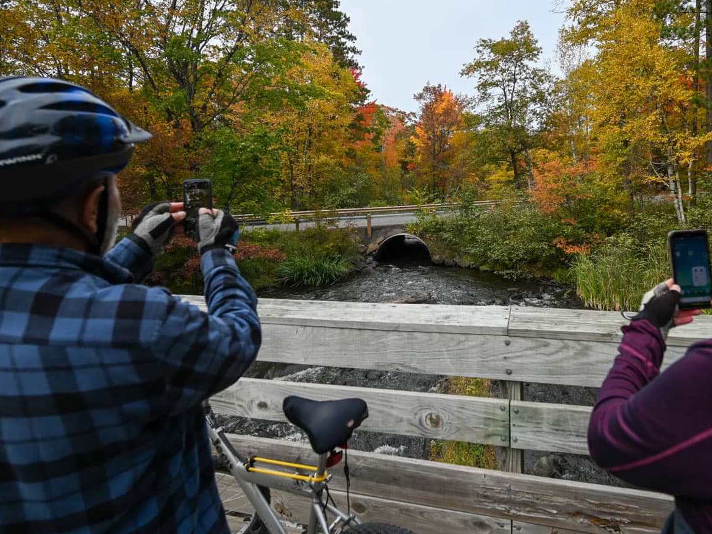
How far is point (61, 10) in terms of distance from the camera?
431 inches

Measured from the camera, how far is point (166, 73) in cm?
1131

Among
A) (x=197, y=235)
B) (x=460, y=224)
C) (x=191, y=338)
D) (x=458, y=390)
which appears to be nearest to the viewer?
(x=191, y=338)

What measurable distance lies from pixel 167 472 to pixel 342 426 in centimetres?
50

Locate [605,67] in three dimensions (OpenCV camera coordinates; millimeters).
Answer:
(7000, -5586, 11723)

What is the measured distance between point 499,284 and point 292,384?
12.3 m

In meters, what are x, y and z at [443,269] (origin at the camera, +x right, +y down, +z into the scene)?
(3.37, 0.09, 16.55)

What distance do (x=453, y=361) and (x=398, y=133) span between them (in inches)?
1485

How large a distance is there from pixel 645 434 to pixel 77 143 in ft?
3.93

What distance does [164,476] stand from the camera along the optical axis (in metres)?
1.07

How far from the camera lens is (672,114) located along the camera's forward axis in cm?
1117

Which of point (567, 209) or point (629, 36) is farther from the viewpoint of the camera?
point (567, 209)

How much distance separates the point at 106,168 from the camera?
3.39ft

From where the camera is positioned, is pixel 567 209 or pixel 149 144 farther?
pixel 567 209

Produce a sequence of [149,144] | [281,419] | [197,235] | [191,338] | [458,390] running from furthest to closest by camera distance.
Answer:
[149,144], [458,390], [281,419], [197,235], [191,338]

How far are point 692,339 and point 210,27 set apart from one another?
1193 cm

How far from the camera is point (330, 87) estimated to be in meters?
20.7

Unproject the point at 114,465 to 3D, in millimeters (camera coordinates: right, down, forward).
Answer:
(-458, 385, 943)

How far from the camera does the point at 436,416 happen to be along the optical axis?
1.88 metres

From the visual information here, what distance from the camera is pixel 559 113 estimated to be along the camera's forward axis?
18801 mm

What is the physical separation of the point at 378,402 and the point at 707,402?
1.49m

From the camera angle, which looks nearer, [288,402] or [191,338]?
[191,338]

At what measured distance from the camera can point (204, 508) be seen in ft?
3.92
